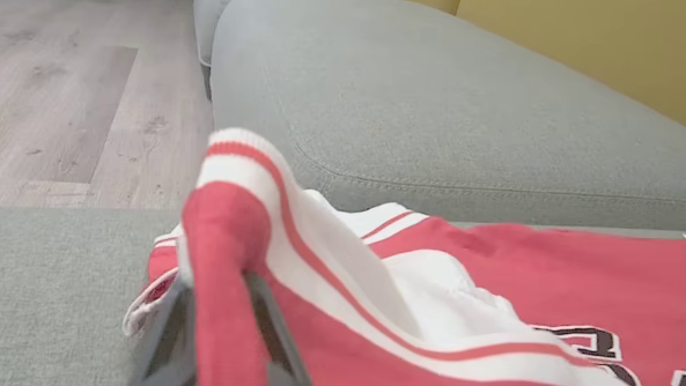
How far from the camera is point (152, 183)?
1133 mm

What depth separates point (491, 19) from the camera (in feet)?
4.652

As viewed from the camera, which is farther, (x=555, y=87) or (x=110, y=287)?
(x=555, y=87)

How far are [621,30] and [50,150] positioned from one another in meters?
1.106

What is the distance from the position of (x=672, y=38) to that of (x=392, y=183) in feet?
2.003

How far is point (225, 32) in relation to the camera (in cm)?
121.7

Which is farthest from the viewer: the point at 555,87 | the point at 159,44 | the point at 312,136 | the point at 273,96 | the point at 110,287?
the point at 159,44

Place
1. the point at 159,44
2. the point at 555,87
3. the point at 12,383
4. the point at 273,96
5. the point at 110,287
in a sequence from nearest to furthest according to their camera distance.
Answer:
1. the point at 12,383
2. the point at 110,287
3. the point at 273,96
4. the point at 555,87
5. the point at 159,44

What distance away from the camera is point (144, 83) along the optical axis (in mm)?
1723

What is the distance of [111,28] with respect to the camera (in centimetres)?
232.1

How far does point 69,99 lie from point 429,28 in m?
0.988

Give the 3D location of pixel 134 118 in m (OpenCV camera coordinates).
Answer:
(-0.546, -0.202, 1.441)

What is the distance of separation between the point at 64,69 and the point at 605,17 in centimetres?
147.8

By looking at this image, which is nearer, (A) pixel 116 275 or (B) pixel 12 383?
(B) pixel 12 383

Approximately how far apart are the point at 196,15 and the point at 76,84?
541 millimetres

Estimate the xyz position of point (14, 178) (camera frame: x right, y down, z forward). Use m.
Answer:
(-0.655, -0.036, 1.037)

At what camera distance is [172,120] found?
1.470 metres

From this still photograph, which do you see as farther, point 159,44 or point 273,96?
point 159,44

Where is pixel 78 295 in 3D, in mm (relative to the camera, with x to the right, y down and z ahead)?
(-116, 45, 230)

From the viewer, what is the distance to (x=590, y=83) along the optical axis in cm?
91.6

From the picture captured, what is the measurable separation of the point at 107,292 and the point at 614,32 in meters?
1.006

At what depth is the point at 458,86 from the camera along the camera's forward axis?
2.355 feet

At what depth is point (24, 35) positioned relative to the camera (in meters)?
2.013
